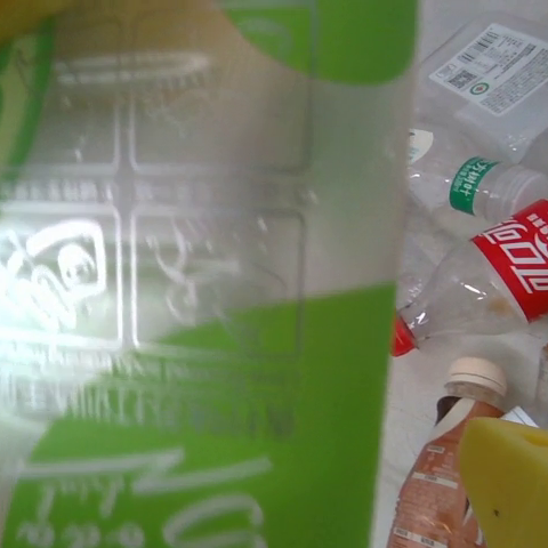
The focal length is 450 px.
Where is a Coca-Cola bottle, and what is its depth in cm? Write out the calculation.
Pixel: (517, 268)
Endpoints: (476, 235), (523, 325)
Apparent span = sqrt((523 - 476)**2 + (325 - 235)**2) = 102 px
True span ~ 5.9 cm
Depth = focal length * true span / apparent span = 450 * 5.9 / 102 = 26.0 cm
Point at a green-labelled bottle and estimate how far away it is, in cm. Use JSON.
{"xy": [199, 287], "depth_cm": 5.0}
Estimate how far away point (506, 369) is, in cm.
28.5
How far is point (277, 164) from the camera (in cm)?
4.9
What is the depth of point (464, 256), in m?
0.279
